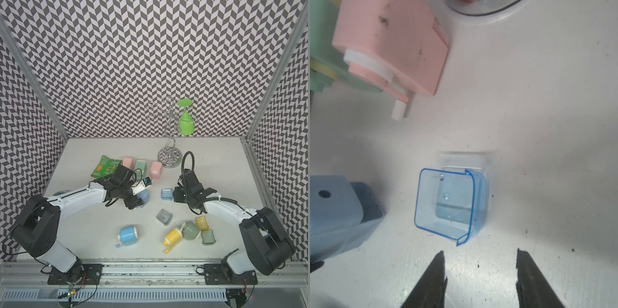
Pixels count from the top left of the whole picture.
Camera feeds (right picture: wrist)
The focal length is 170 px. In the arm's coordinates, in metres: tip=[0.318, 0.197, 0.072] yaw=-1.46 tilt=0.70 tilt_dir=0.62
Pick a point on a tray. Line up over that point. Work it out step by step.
Tray: pixel (450, 206)
Where the gripper would land: (498, 231)
Gap right in the image ≈ -0.046 m
Gap up in the image ≈ 0.017 m
Image right, in the arm's axes = (cos(yaw), sin(yaw)) = (cos(-1.46), sin(-1.46)) = (0.111, -0.994)
Image up, in the arm's axes = (-sin(yaw), cos(yaw)) = (0.994, 0.111)
Move = gap right * image right + gap up * image up = -0.046 * (0.111, -0.994) + 0.017 * (0.994, 0.111) = (0.012, 0.048) m
Target = tip + move = (0.318, 0.197) + (0.012, 0.048) = (0.330, 0.245) m
Length of the move = sqrt(0.012^2 + 0.048^2) = 0.049 m
Lined up already (within 0.02 m)? 0.049 >= 0.02, so no
